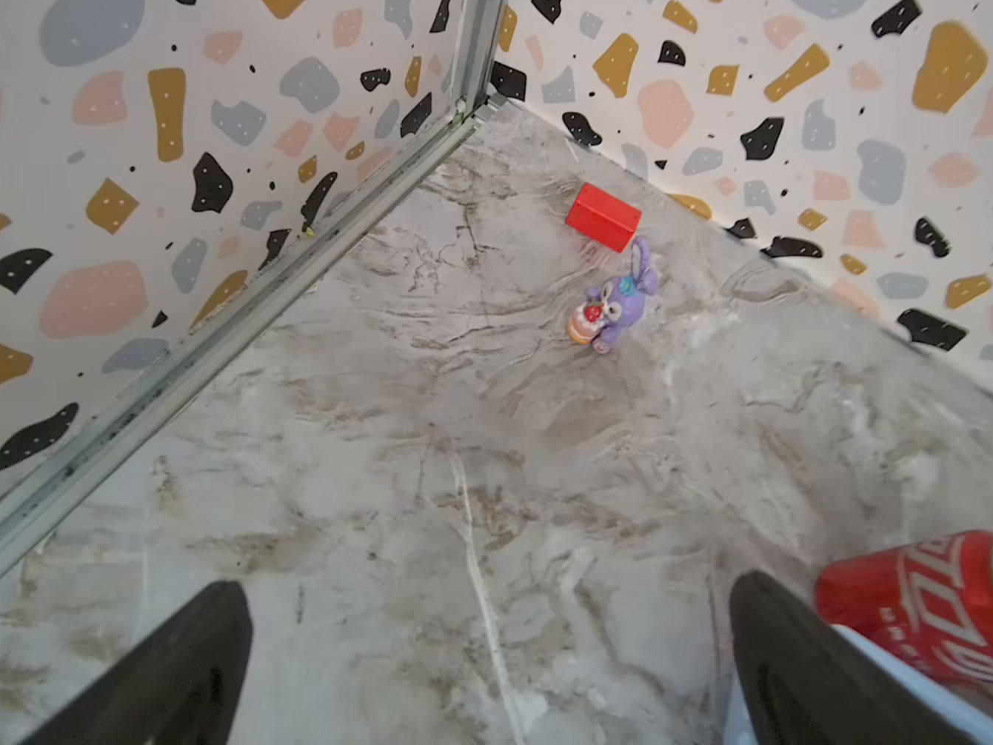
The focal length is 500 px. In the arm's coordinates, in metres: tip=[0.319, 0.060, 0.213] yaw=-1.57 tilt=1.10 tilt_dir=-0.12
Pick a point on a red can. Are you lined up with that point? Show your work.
Red can: pixel (973, 604)
Going straight down, the gripper lands at: (399, 664)
Offset right in the image: about 0.263 m
Offset up in the image: about 0.018 m
Image right, in the arm's axes = (cos(yaw), sin(yaw)) = (cos(-1.57), sin(-1.57)) = (0.001, -1.000)
Image up, in the arm's axes = (-sin(yaw), cos(yaw)) = (1.000, 0.001)
Move = offset right * image right + offset up * image up = 0.263 * (0.001, -1.000) + 0.018 * (1.000, 0.001) = (0.018, -0.263) m
Target = tip + move = (0.319, 0.060) + (0.018, -0.263) = (0.337, -0.203) m
Distance to move = sqrt(0.018^2 + (-0.263)^2) = 0.264 m
Lined up (within 0.02 m)? 0.264 >= 0.02, so no
